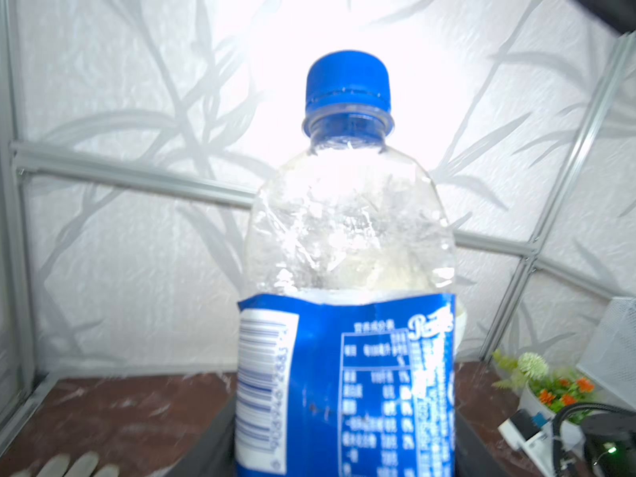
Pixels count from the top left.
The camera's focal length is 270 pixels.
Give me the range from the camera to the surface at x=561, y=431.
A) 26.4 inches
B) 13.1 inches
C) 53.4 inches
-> B
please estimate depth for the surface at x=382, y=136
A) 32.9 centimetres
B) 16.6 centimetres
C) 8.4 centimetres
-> C
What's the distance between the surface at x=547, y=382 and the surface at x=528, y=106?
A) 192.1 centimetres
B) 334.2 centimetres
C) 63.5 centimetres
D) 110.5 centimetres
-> C
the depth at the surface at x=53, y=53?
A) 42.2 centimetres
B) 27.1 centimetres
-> A
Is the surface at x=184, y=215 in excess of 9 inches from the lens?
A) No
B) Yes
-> B
